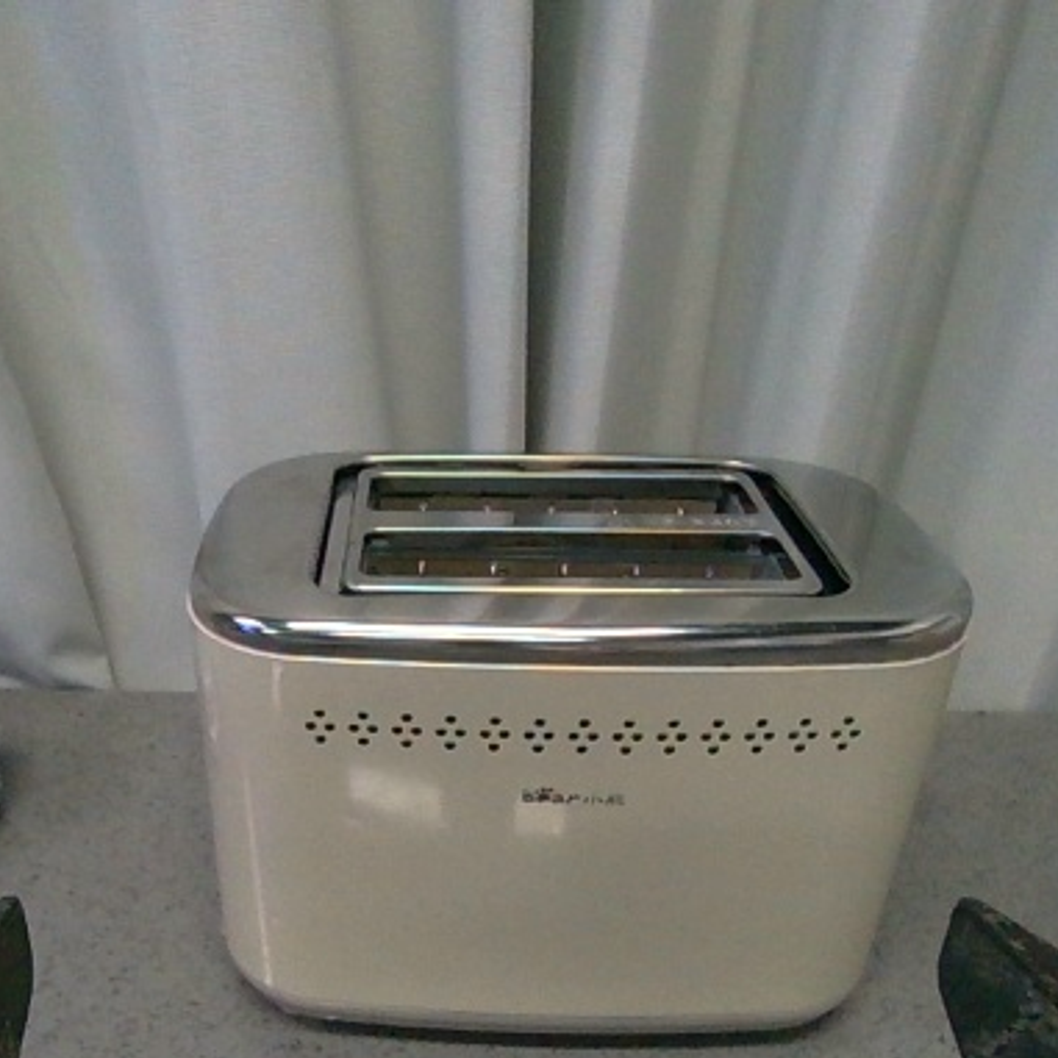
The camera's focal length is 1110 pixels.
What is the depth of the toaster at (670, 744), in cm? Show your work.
Real span ≈ 23.3 cm
Opposite edges: (206, 744), (931, 744)
Span in the image = 931 - 206 = 725 px
Depth = focal length · real span / span in the image = 1110 · 23.3 / 725 = 35.7 cm
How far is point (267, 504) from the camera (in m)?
0.402
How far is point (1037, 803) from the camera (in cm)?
54.0
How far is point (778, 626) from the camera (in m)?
0.323
